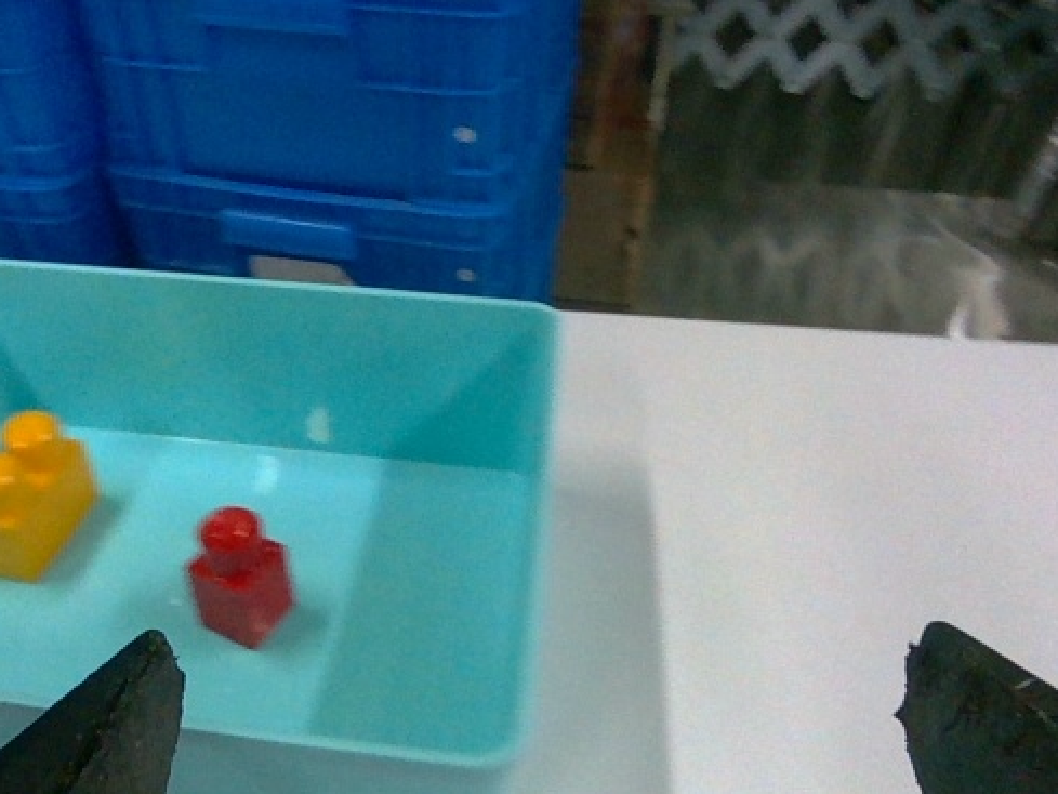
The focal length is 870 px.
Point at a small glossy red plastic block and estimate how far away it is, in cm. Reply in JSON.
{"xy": [239, 578], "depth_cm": 35.3}
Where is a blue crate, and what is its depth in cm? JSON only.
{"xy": [355, 74], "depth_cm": 57.2}
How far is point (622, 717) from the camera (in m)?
0.355
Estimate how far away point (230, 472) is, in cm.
45.7
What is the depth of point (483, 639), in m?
0.381
